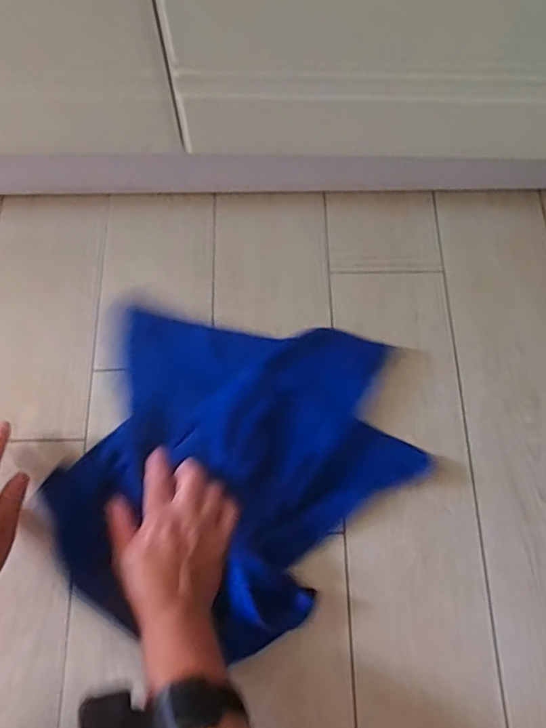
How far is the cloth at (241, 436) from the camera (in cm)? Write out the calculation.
Opposite edges: (382, 342), (225, 662)
True size ≈ 31.9 cm
Size in pixels = √((382 − 225)² + (662 − 342)²) = 356 px
Focal length ≈ 530 px
Distance = focal length × true size ÷ size in pixels = 530 × 31.9 ÷ 356 = 47.5 cm
